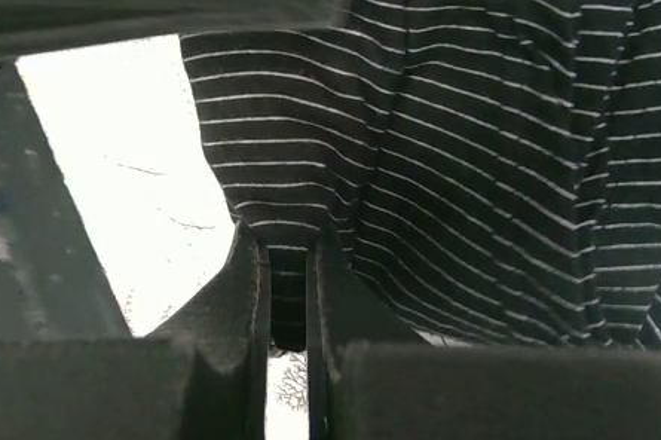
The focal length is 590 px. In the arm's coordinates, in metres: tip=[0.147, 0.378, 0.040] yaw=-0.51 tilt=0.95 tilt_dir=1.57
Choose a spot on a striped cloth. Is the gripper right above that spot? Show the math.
Striped cloth: pixel (528, 131)
Where the gripper would land: (347, 220)
Gap right in the picture ~ 0.054 m
Gap up in the picture ~ 0.027 m
Picture right, in the arm's axes = (cos(yaw), sin(yaw)) = (cos(-0.51), sin(-0.51)) = (0.873, -0.488)
Picture up, in the arm's axes = (-sin(yaw), cos(yaw)) = (0.488, 0.873)
Move = gap right * picture right + gap up * picture up = 0.054 * (0.873, -0.488) + 0.027 * (0.488, 0.873) = (0.060, -0.003) m
Goal = tip + move = (0.147, 0.378) + (0.060, -0.003) = (0.207, 0.375) m
Length of the move = sqrt(0.060**2 + (-0.003)**2) = 0.060 m
Lined up (within 0.02 m)? 0.060 >= 0.02, so no
